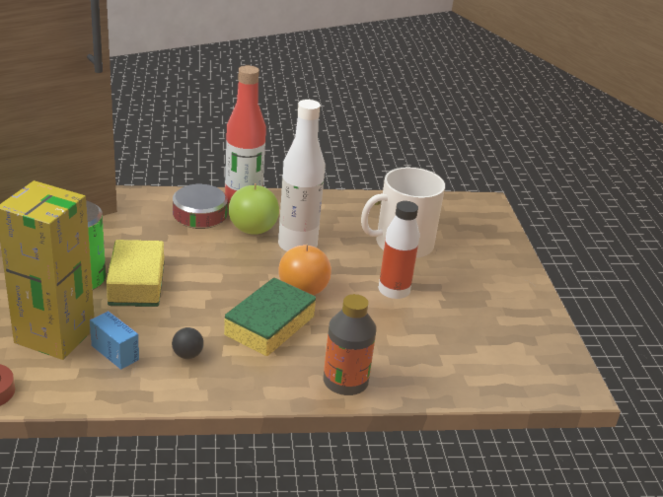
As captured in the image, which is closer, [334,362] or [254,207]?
[334,362]

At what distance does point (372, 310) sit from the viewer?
1264 millimetres

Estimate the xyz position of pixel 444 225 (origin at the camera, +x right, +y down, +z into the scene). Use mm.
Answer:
(182, -37, 1469)

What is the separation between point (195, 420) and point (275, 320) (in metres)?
0.175

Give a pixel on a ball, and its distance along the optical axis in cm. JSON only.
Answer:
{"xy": [187, 343], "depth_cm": 112.0}

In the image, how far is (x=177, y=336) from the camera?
1126 mm

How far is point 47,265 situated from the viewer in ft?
3.431

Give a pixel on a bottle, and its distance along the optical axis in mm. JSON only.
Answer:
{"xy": [349, 347], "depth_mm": 1073}

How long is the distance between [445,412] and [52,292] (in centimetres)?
49.1

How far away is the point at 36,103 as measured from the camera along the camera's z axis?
1240mm

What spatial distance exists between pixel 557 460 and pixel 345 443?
0.537 meters

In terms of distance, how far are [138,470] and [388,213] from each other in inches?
43.77

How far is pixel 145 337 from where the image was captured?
3.843ft

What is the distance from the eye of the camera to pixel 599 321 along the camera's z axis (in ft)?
9.168

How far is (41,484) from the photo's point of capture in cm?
208.0

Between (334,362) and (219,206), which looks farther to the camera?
(219,206)

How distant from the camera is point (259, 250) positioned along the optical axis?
1.361m

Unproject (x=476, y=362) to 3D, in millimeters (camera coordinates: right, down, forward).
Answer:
(189, 149, 1190)
